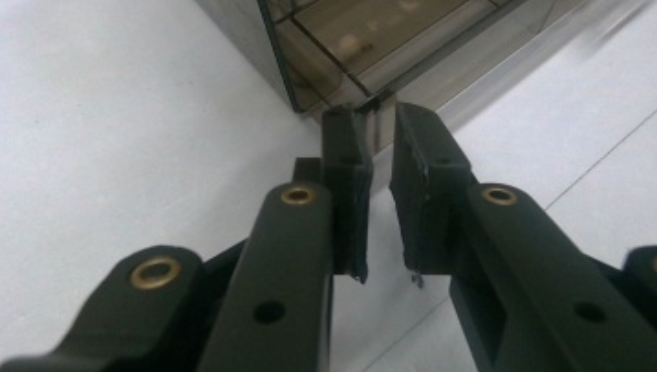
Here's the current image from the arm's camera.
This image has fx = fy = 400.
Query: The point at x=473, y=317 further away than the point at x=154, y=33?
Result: No
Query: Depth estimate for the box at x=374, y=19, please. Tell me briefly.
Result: I'd say 5.5 inches.
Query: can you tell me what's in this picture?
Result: a black two-fingered gripper reaching toward the corner of a see-through, brown-tinted container on a white surface.
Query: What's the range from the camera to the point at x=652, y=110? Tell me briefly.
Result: Somewhere near 4.6 inches.
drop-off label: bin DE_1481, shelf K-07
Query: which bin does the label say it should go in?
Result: DE_1481
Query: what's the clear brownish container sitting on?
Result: a white surface
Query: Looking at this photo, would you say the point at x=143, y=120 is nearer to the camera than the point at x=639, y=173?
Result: No
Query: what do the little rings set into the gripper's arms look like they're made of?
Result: brass or a similar metal
